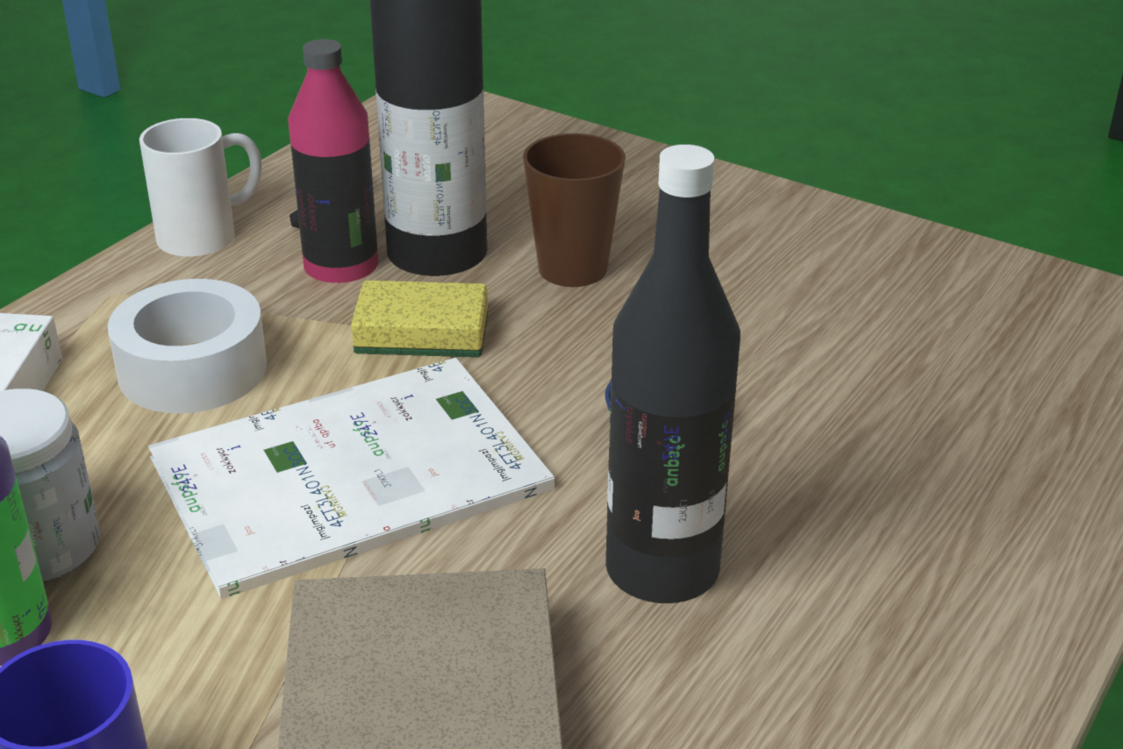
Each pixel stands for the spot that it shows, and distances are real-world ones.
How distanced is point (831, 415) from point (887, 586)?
18.7cm

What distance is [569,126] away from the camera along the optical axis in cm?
155.6

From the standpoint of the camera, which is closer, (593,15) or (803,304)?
(803,304)

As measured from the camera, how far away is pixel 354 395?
45.60 inches

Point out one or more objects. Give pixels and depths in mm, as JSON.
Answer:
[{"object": "sponge", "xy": [420, 318], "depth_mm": 1212}, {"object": "mug", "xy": [193, 184], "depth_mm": 1307}]

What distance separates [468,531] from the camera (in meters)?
1.052

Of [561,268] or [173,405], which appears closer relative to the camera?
[173,405]

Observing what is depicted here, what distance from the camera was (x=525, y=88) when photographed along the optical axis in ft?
10.001

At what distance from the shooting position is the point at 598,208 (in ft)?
4.134

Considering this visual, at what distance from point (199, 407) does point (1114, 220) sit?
1.931 metres

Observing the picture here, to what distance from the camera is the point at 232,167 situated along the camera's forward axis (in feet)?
9.085

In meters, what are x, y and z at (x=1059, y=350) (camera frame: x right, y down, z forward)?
(0.398, -0.019, 1.235)

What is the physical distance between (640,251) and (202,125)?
0.397 metres

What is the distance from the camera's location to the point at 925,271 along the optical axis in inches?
52.46

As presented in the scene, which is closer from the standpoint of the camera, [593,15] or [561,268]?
[561,268]

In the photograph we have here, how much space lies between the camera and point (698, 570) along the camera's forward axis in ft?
3.236

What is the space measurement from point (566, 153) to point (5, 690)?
0.675m

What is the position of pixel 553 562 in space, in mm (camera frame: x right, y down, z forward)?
(-6, 125, 1026)
